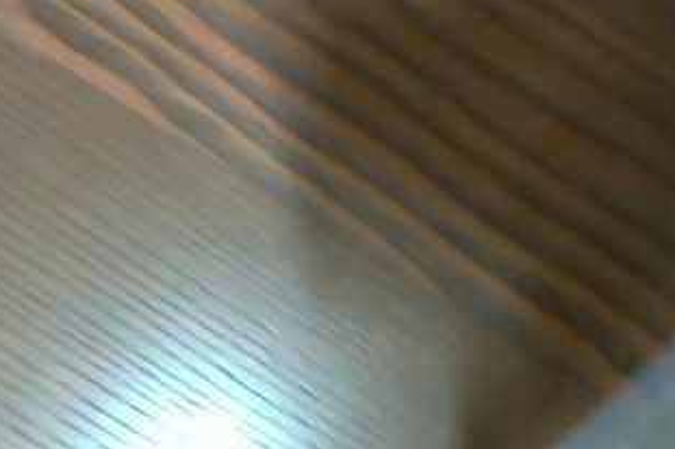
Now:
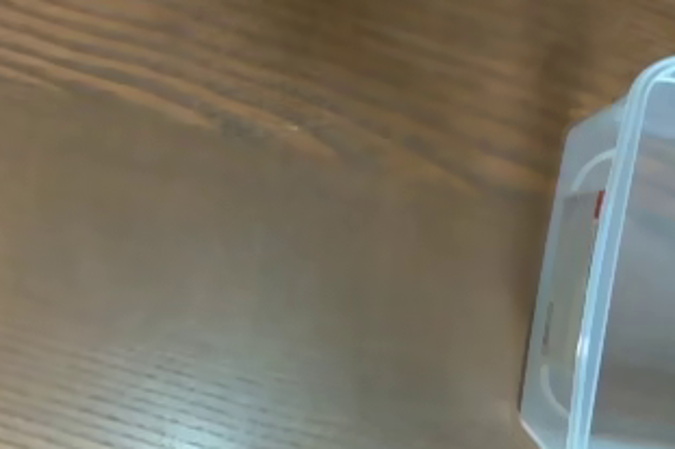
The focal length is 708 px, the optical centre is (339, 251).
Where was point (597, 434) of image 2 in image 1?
out of view
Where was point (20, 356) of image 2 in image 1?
out of view
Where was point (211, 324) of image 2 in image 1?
out of view
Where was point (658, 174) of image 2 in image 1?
out of view
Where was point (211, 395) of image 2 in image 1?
out of view
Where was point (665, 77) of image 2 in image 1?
out of view
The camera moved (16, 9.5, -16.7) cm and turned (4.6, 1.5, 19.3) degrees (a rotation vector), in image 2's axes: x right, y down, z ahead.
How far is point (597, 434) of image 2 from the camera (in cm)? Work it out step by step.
In image 1: out of view, so can't triangulate
Depth by eye ≈ 37.0 cm
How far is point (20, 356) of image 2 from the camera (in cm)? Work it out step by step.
In image 1: out of view, so can't triangulate
Depth by eye ≈ 34.7 cm
